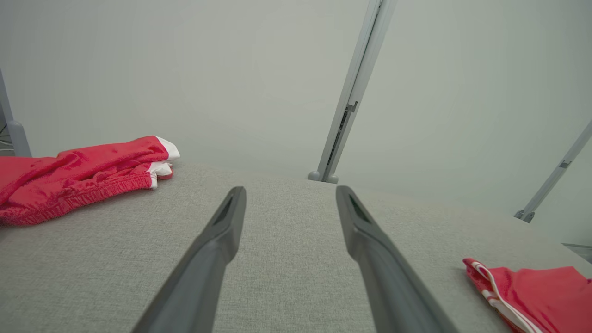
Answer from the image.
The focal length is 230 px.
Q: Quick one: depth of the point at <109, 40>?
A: 581 mm.
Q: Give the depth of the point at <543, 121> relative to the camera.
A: 780 mm.
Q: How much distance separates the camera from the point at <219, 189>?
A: 353 mm.
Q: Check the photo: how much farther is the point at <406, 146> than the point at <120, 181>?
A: 500 mm.
